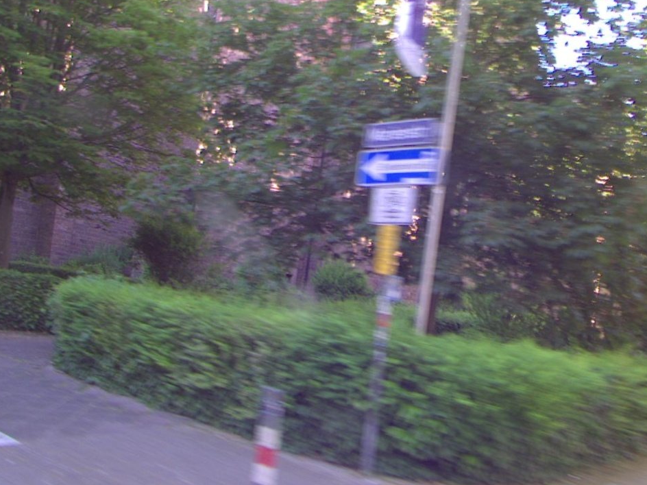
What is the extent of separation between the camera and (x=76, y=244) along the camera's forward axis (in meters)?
27.8

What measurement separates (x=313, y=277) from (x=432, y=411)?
24719 mm

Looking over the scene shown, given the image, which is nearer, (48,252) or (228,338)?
(228,338)

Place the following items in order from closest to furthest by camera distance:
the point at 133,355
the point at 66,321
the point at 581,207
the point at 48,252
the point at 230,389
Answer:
the point at 230,389, the point at 133,355, the point at 66,321, the point at 581,207, the point at 48,252

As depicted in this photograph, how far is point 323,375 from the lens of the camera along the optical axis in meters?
5.85

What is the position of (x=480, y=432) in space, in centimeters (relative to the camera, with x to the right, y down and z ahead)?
(130, 151, 539)

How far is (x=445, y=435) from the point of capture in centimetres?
535

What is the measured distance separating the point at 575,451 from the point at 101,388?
212 inches

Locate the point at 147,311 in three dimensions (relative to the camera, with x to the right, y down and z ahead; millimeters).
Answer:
(-1901, 731, 7544)

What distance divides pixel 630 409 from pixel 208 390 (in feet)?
15.9

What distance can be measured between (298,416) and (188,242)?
543 inches

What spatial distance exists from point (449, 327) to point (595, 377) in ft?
55.2

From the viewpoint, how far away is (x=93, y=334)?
826cm

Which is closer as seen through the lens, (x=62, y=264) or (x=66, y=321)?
(x=66, y=321)

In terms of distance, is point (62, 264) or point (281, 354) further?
point (62, 264)

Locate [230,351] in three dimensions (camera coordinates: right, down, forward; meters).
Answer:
(-0.91, 1.05, 6.73)

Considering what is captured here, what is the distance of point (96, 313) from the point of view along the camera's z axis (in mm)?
8313

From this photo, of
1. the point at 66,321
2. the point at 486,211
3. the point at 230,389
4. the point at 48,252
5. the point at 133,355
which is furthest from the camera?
the point at 48,252

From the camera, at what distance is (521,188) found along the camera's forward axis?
1020cm

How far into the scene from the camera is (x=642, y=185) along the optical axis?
9.44 metres

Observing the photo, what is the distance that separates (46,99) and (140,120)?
1645mm

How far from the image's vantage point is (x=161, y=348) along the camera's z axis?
24.0 feet

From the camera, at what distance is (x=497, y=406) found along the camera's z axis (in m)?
5.44
